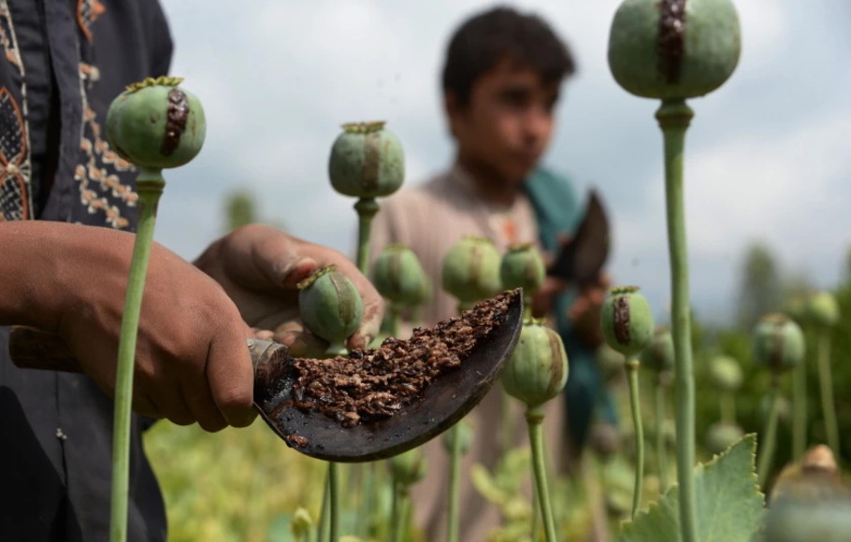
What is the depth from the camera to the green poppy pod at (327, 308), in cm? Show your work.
Edges: (303, 280), (355, 332)
Actual size across the line of sight ≈ 4.5 cm
Apparent size = sqrt((355 - 303)^2 + (332 - 280)^2) = 74 px
Focal length ≈ 1010 px
Distance from the camera = focal length * actual size / apparent size = 1010 * 4.5 / 74 = 61.4 cm
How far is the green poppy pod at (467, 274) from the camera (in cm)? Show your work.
Edges: (470, 235), (470, 304)
Actual size across the line of sight ≈ 6.1 cm
Apparent size = 304 - 235 = 69 px
Distance from the camera = focal length * actual size / apparent size = 1010 * 6.1 / 69 = 89.3 cm
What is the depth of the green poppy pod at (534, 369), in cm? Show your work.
Edges: (554, 330), (522, 403)
Actual size across the line of sight ≈ 4.8 cm
Apparent size = sqrt((554 - 522)^2 + (403 - 330)^2) = 80 px
Distance from the camera = focal length * actual size / apparent size = 1010 * 4.8 / 80 = 60.6 cm
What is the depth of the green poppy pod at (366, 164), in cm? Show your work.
Edges: (366, 121), (366, 198)
Actual size across the line of sight ≈ 5.0 cm
Apparent size = 198 - 121 = 77 px
Distance from the camera = focal length * actual size / apparent size = 1010 * 5.0 / 77 = 65.6 cm
